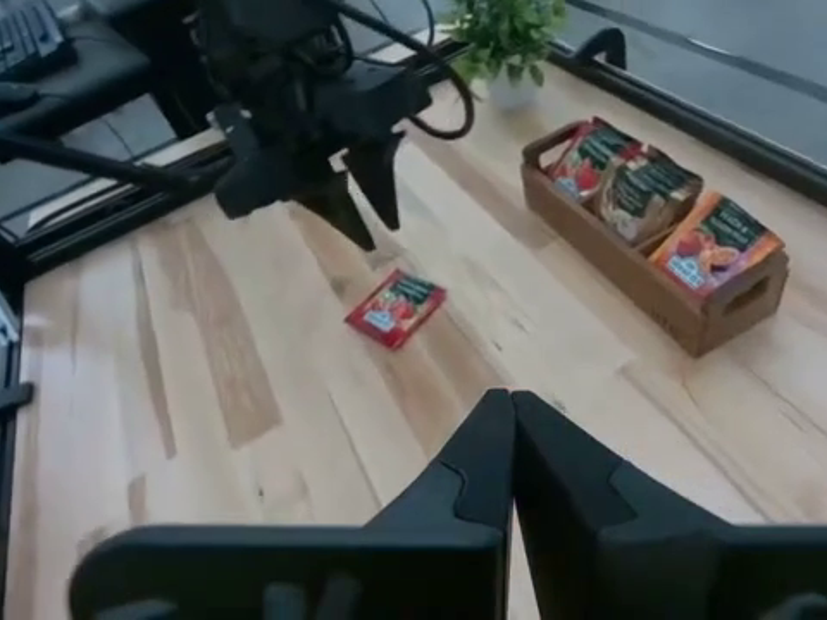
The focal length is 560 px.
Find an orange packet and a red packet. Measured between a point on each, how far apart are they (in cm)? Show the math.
Orange packet: at (721, 241), depth ≈ 40.1 cm
Red packet: at (407, 298), depth ≈ 51.6 cm
Offset in the image plane ≈ 23.8 cm
Depth offset = 51.6 − 40.1 = 11.5 cm
Total distance = √(offset in the image plane² + depth offset²) = √(23.8² + 11.5²) = 26.4 cm
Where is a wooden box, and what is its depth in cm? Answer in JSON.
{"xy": [705, 321], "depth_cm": 38.7}
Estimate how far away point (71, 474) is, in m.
0.47
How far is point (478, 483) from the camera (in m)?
0.07
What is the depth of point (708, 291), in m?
0.39
